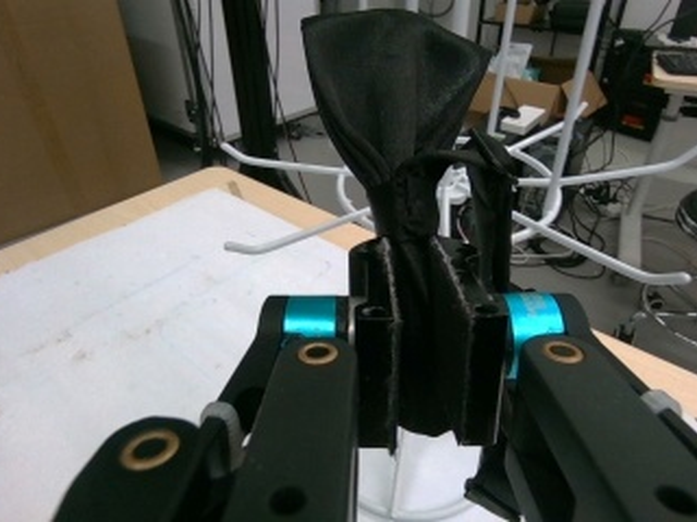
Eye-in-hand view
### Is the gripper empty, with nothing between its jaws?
No, it's holding black fabric.

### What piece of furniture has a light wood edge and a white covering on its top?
Table

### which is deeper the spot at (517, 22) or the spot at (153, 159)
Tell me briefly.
The spot at (517, 22) sits farther back.

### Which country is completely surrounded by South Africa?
Lesotho is completely surrounded by South Africa.

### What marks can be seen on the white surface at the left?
It has faint brownish smudges on it.

